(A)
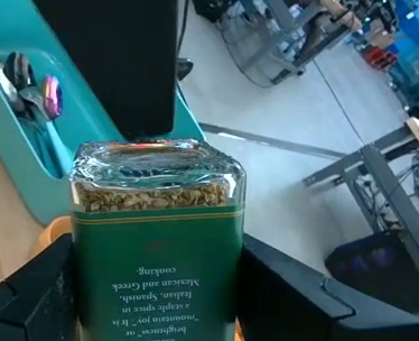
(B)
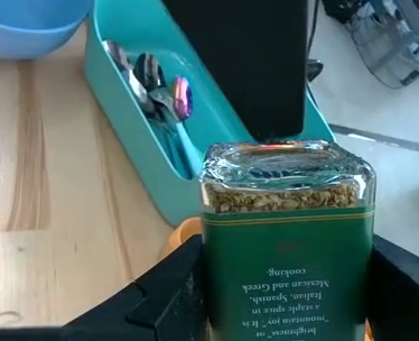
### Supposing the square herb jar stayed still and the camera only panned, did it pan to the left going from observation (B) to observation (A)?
no

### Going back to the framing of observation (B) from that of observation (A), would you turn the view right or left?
left

